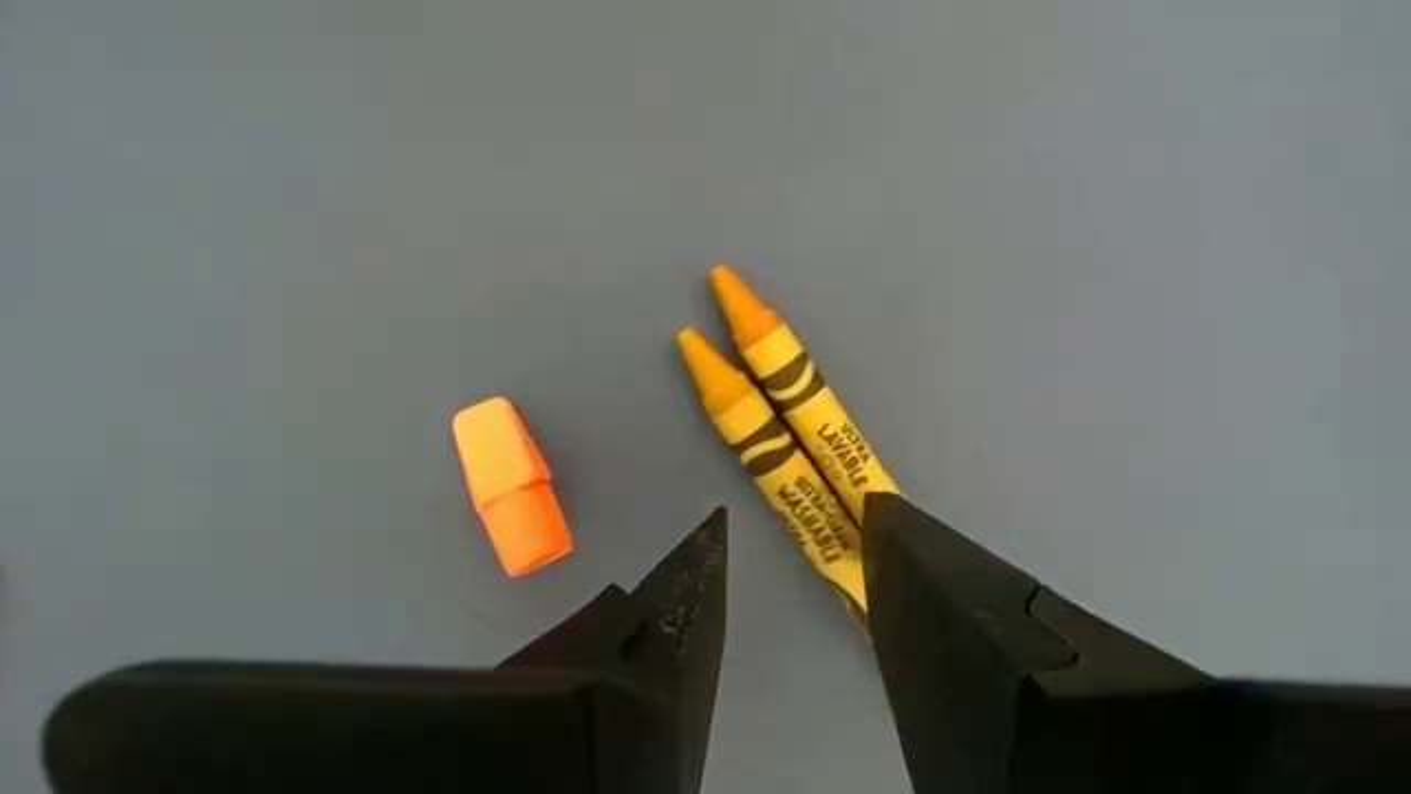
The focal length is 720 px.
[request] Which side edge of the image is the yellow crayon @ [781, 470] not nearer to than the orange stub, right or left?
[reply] Left
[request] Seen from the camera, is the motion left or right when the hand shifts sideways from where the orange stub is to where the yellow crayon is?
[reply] Right
